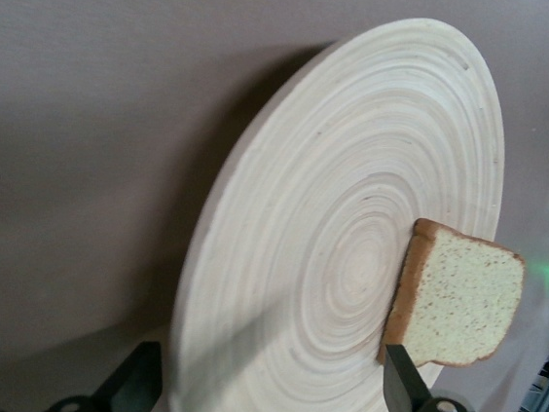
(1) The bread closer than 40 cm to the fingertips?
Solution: yes
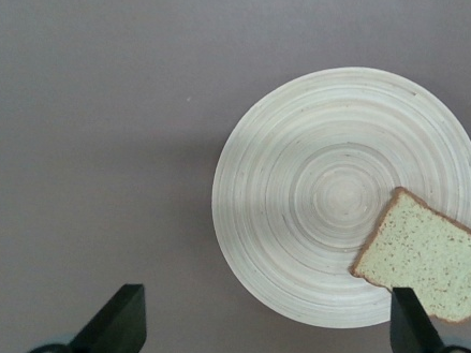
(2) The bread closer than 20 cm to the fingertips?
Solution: no
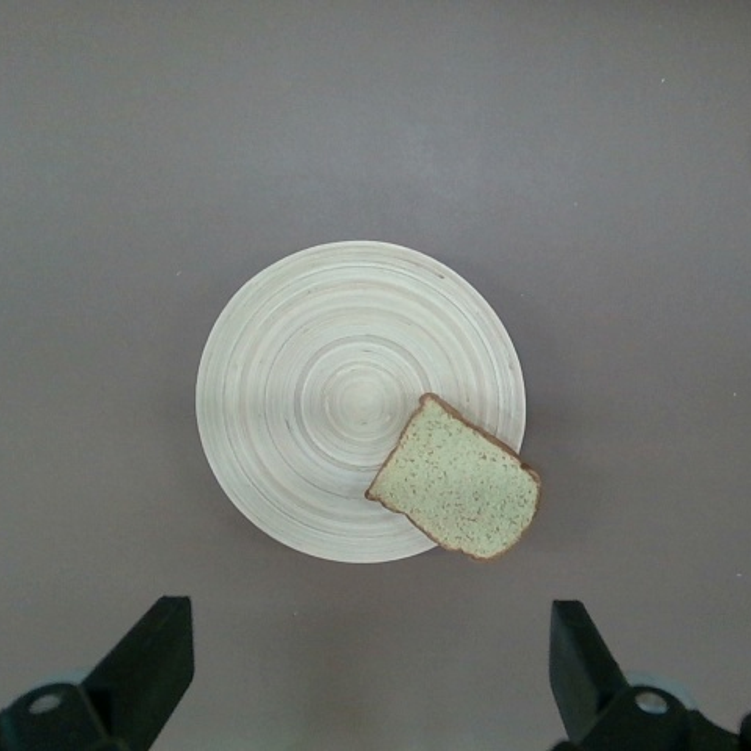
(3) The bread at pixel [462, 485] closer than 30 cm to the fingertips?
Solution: no
